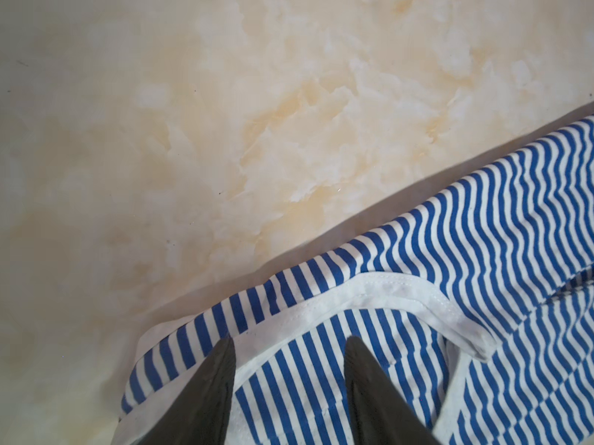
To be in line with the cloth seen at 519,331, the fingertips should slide 0.161 m to the right.
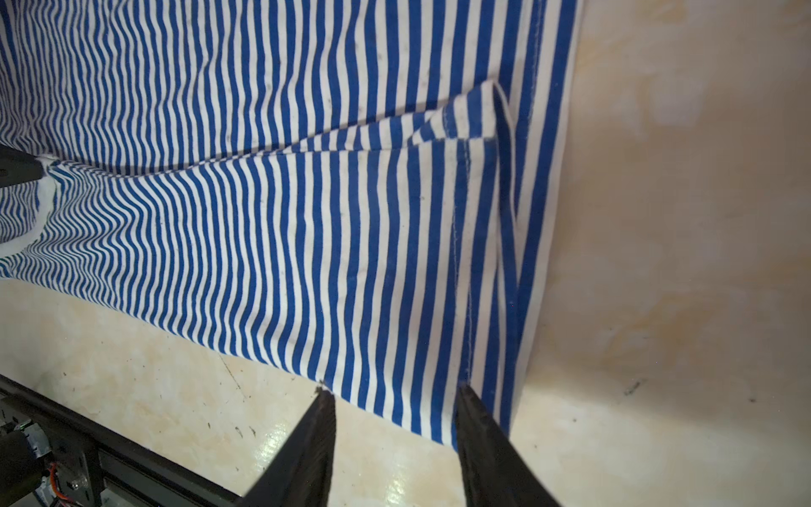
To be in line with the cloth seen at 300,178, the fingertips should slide 0.046 m to the left.
